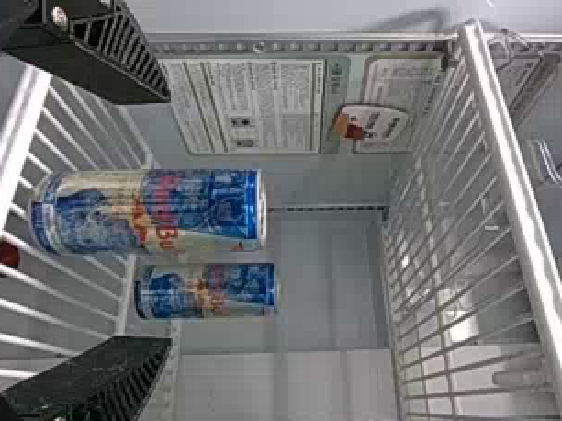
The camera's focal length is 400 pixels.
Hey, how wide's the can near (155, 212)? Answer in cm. The physical width of the can near (155, 212) comes out to 4.9 centimeters.
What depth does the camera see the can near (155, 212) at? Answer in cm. The camera is separated from the can near (155, 212) by 23.0 centimeters.
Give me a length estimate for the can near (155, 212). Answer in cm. The object referred to as the can near (155, 212) is roughly 13.7 centimeters long.
